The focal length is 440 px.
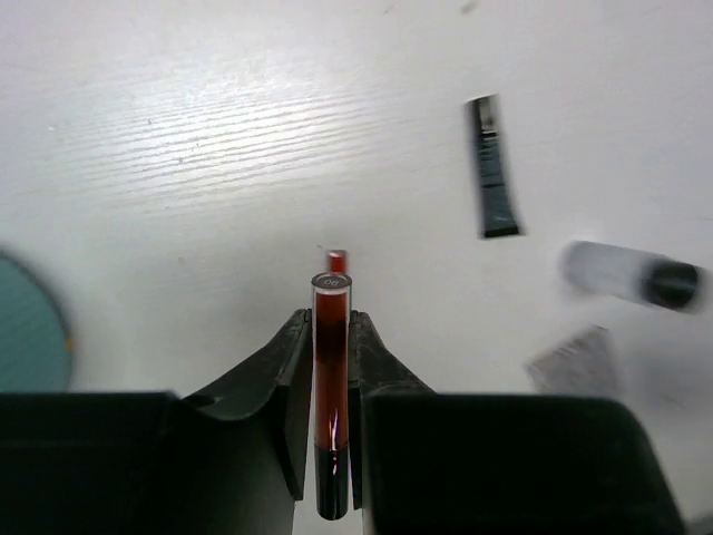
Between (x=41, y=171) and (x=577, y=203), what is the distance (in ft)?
1.18

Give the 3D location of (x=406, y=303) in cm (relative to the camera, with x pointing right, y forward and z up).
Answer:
(4.2, 31.6, -2.3)

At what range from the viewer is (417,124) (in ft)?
0.96

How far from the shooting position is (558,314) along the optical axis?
1.132 feet

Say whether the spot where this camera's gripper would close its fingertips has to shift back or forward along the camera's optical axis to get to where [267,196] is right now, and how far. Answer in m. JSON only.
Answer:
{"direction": "forward", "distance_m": 0.132}

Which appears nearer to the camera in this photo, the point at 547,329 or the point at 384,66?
the point at 384,66

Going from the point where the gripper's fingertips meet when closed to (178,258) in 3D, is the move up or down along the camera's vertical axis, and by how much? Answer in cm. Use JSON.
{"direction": "up", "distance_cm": 2.6}

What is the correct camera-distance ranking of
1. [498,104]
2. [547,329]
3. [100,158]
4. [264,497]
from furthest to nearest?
[547,329]
[498,104]
[100,158]
[264,497]

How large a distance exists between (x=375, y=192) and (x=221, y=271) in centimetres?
11.5

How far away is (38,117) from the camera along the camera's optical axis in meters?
0.25

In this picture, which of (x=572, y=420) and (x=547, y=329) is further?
(x=547, y=329)

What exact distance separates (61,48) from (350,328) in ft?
0.80

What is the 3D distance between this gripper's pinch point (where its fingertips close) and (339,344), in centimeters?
1.1

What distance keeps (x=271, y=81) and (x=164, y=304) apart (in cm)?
15.6

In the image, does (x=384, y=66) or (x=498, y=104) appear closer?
(x=384, y=66)

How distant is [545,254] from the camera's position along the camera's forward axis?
0.33 meters

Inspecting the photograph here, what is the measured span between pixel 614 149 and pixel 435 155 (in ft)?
0.47

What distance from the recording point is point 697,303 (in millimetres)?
260

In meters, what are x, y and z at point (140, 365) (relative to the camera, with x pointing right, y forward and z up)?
(-0.136, 0.286, -0.061)

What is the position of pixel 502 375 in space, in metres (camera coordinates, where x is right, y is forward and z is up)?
(0.123, 0.346, -0.082)

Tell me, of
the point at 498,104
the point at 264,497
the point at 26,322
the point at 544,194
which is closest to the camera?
the point at 264,497

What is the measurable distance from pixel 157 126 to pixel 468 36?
0.680 feet

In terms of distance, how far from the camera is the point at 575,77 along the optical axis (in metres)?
0.31

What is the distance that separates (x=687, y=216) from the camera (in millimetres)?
352

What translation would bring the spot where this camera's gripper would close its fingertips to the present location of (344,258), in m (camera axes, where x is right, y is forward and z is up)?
(0.003, 0.148, 0.026)

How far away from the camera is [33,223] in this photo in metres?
0.26

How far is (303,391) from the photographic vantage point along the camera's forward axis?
0.11 meters
